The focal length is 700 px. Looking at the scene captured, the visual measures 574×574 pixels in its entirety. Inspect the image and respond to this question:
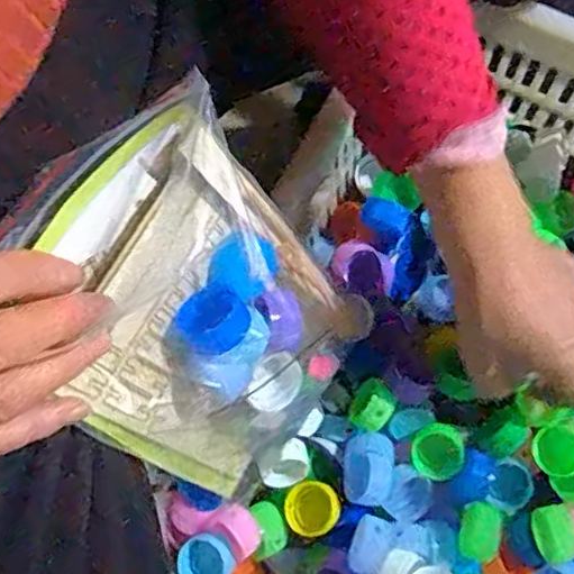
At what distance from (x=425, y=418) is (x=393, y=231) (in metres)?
0.13

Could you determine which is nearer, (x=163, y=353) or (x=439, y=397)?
(x=163, y=353)

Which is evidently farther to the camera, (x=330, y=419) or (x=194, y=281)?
(x=330, y=419)

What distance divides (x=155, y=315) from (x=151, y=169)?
68 millimetres

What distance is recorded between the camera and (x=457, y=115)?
1.029 feet

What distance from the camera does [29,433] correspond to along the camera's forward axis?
0.920 ft

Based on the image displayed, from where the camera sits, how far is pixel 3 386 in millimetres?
261

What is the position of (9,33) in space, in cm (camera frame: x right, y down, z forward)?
(-9.5, -8.8, 24.5)

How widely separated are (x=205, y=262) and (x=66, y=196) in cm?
7.9

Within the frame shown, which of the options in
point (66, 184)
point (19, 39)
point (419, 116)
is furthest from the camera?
point (419, 116)

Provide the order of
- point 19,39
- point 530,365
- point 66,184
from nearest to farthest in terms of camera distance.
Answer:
point 19,39
point 66,184
point 530,365

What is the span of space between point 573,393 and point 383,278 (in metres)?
0.14

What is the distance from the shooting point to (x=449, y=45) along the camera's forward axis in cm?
30.7

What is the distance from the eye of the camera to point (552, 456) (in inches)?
17.32

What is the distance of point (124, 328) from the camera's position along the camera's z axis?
12.77 inches

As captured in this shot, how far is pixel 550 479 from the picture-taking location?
0.44m

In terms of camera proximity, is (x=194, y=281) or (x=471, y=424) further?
(x=471, y=424)

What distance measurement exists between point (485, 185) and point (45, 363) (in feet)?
0.70

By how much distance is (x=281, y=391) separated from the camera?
1.240 ft

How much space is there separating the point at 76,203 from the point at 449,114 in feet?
0.55

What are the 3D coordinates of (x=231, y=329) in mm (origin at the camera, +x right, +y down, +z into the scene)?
(-26, 20, 340)

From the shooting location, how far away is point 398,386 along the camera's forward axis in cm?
46.4

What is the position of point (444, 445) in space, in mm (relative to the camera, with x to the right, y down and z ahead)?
(101, 101, 449)
